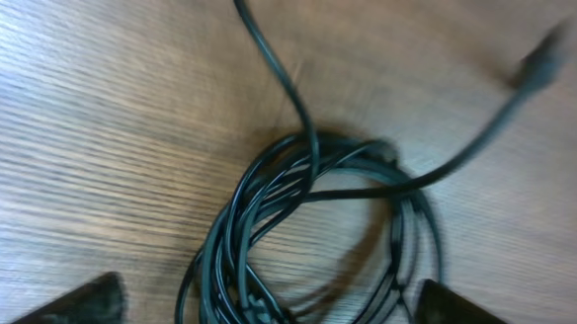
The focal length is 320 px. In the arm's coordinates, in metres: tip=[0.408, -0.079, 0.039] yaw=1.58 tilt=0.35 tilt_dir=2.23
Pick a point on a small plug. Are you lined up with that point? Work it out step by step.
Small plug: at (542, 63)
Going straight down, the gripper lands at: (243, 234)
Offset right in the image ~ 0.169 m
Offset up in the image ~ 0.075 m
Image right, in the arm's axes = (cos(yaw), sin(yaw)) = (cos(1.58), sin(1.58)) = (-0.009, 1.000)
Image up, in the arm's axes = (-sin(yaw), cos(yaw)) = (-1.000, -0.009)
Move = offset right * image right + offset up * image up = 0.169 * (-0.009, 1.000) + 0.075 * (-1.000, -0.009) = (-0.077, 0.168) m
New position = tip + move = (0.408, -0.079) + (-0.077, 0.168) = (0.331, 0.089) m
Distance to move = sqrt((-0.077)**2 + 0.168**2) = 0.185 m
Lined up (within 0.02 m)? 0.185 >= 0.02, so no
